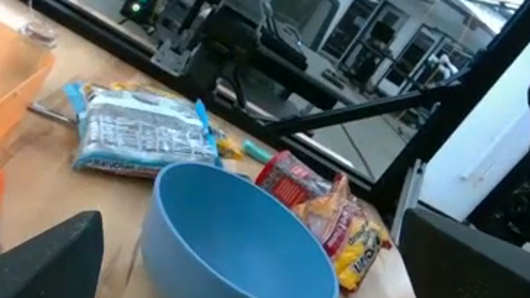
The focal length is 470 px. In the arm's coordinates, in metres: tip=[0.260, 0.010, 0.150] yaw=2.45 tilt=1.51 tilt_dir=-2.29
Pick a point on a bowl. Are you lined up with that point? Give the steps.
Bowl: pixel (237, 250)
Where the gripper would land, going straight down: below the picture
Error right in the picture ≈ 0.100 m
Error up in the picture ≈ 0.237 m
Picture right, in the arm's axes = (cos(yaw), sin(yaw)) = (cos(2.45), sin(2.45)) = (-0.770, 0.638)
Picture up, in the arm's axes = (-sin(yaw), cos(yaw)) = (-0.638, -0.770)
Move = error right * picture right + error up * picture up = 0.100 * (-0.770, 0.638) + 0.237 * (-0.638, -0.770) = (-0.228, -0.119) m
Goal = tip + move = (0.260, 0.010) + (-0.228, -0.119) = (0.032, -0.109) m
Length of the move = sqrt((-0.228)^2 + (-0.119)^2) = 0.257 m
Lined up (within 0.02 m)? 0.257 >= 0.02, so no
